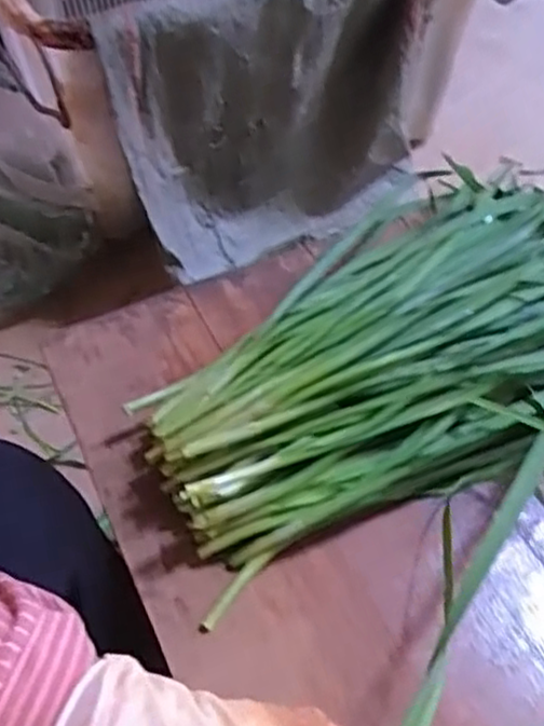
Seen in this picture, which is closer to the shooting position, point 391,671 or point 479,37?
point 391,671

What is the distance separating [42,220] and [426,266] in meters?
0.65

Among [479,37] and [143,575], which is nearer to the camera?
[143,575]

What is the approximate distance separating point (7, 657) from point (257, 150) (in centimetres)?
82.5

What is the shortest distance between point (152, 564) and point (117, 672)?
0.546 feet

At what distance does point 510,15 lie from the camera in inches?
56.26

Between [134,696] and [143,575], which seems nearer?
[134,696]

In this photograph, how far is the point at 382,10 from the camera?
3.049ft

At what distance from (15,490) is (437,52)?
0.91m

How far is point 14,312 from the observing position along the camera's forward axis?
40.20 inches

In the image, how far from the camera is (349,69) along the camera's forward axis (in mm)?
979

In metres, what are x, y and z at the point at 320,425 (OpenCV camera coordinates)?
(0.030, 0.039, 0.467)

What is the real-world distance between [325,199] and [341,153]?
0.260 feet

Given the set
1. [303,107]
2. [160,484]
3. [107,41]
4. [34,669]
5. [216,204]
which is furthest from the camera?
[216,204]

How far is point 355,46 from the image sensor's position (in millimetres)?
956

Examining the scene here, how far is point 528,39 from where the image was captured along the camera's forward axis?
1.48 meters

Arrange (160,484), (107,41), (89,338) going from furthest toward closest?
(107,41)
(89,338)
(160,484)

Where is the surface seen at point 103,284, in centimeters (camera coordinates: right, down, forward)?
(-23.5, -11.0, 105.3)

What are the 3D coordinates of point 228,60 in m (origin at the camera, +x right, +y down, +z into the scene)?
(-0.053, -0.365, 0.898)

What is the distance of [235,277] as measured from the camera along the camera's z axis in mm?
609

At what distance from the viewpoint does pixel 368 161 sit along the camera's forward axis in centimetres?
110.5

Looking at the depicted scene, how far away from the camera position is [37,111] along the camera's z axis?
93.2cm

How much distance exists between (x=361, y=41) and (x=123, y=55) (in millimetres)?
316
